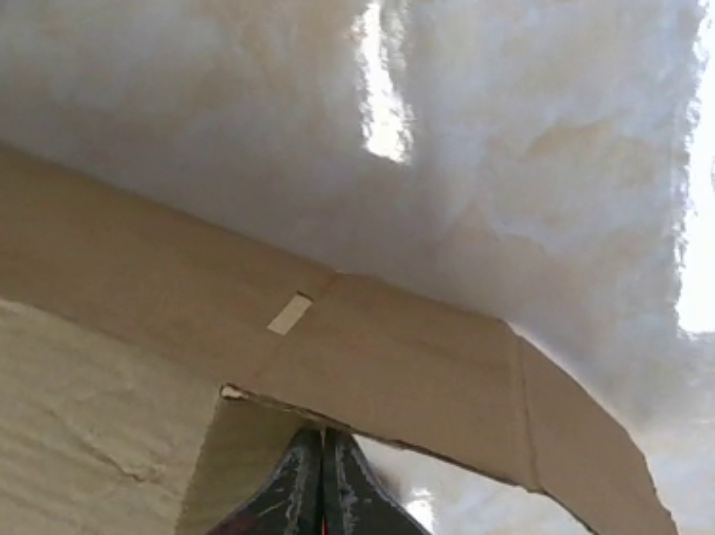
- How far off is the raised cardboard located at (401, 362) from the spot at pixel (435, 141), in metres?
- About 0.064 metres
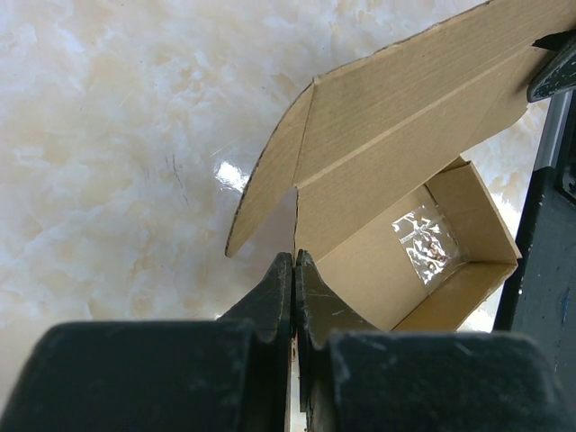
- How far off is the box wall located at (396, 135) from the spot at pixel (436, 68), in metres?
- About 0.031 metres
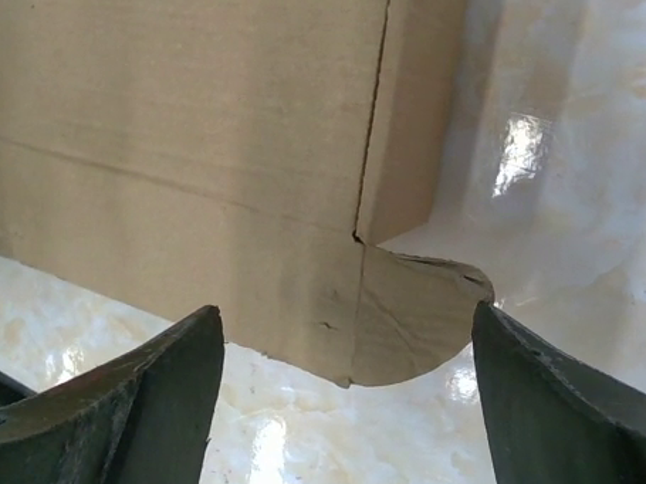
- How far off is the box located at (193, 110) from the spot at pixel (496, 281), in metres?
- About 0.113 metres
